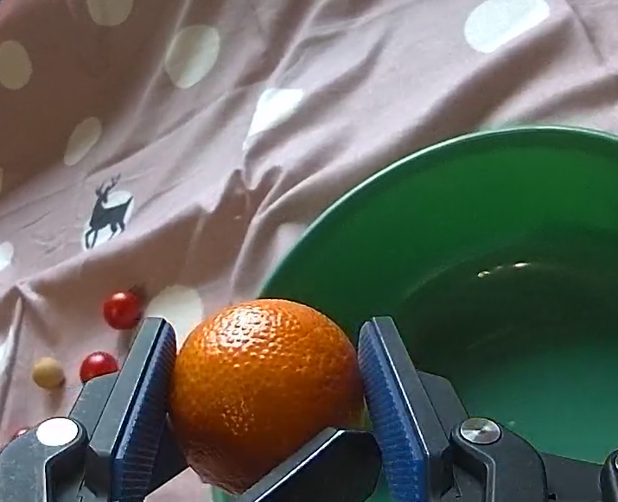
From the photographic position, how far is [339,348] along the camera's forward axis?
4.30 inches

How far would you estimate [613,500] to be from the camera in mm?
65

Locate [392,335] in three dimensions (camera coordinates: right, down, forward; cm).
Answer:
(1.8, 1.8, 11.0)

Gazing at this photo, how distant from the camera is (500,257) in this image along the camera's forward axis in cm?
24.4

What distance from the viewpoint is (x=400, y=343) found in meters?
0.11

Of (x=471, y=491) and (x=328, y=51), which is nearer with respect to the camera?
(x=471, y=491)

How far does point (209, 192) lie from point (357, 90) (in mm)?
134

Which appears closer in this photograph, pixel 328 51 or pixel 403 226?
pixel 403 226

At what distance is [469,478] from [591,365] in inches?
6.44

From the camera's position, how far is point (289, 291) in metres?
0.23

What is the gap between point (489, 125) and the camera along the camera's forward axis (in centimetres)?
30.5

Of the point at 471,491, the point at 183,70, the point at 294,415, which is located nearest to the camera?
the point at 471,491

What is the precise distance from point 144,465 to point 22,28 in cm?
69.8

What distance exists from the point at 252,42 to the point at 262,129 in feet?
0.49

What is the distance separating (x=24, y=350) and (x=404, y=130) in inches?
13.96

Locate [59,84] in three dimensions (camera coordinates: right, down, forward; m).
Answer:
(-0.326, -0.214, 0.618)

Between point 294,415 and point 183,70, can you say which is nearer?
point 294,415

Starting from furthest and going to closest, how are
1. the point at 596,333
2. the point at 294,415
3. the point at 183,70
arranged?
the point at 183,70
the point at 596,333
the point at 294,415

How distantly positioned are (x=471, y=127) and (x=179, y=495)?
277mm

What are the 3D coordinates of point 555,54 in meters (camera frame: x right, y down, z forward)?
(0.162, -0.122, 0.302)

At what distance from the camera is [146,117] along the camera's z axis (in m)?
0.53

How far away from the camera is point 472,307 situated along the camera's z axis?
0.814 feet

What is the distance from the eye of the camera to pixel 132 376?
95 millimetres
